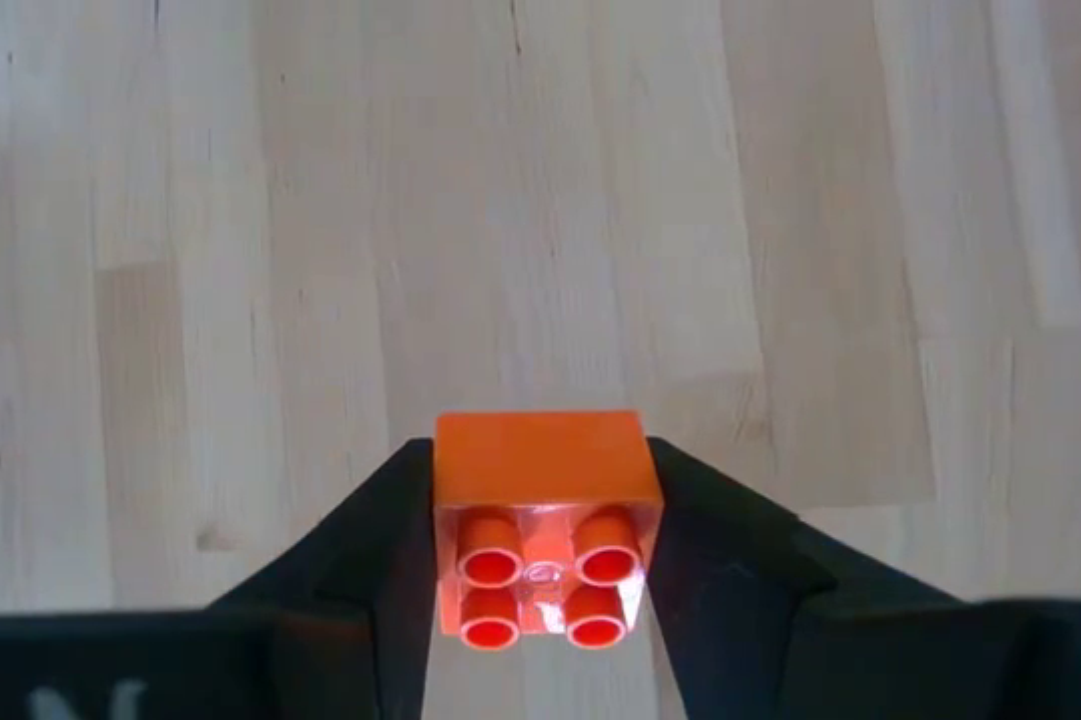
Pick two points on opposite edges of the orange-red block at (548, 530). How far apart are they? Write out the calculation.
Physical size ≈ 3.4 cm
Edge pixels: (548, 414), (548, 632)
Apparent size = 632 − 414 = 218 px
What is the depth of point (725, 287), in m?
0.231
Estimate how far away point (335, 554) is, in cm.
6.6
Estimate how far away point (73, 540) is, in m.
0.302
